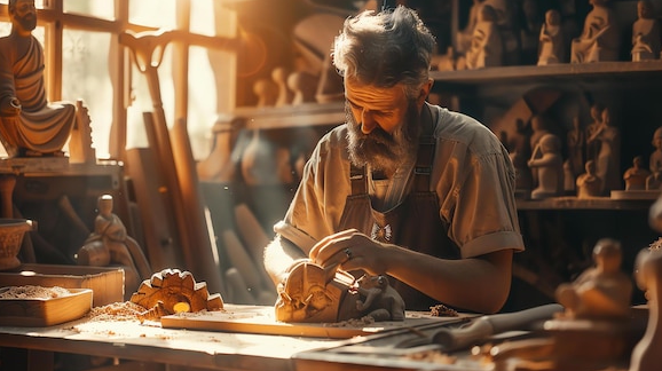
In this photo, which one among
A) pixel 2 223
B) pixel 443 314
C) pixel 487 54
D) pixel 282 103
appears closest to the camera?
pixel 443 314

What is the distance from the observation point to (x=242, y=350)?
2.85 meters

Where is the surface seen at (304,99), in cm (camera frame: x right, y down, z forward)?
(-19, -61, 730)

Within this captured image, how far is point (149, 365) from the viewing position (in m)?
3.98

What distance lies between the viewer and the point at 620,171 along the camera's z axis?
6099 mm

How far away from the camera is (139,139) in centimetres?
700

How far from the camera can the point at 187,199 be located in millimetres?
6628

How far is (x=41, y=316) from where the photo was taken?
3511 mm

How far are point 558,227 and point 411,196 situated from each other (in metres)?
2.60

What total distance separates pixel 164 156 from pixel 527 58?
2.38 metres

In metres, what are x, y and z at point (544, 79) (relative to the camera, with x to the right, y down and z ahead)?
(1.29, -0.64, 6.25)

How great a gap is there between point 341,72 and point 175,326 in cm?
139

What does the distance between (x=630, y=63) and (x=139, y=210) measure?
3.04 meters

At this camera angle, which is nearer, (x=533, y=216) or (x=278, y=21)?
(x=533, y=216)

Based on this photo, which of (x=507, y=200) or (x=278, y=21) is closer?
(x=507, y=200)

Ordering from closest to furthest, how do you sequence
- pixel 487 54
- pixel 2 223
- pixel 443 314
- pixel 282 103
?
pixel 443 314 → pixel 2 223 → pixel 487 54 → pixel 282 103

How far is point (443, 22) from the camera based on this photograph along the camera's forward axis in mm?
6765

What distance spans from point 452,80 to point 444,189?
2.39 meters

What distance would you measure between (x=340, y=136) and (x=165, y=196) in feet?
8.69

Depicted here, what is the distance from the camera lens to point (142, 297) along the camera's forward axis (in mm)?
3745

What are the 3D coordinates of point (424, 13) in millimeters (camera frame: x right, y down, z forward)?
(605, -1117, 6698)

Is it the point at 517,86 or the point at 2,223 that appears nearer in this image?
the point at 2,223

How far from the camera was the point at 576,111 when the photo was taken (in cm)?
640
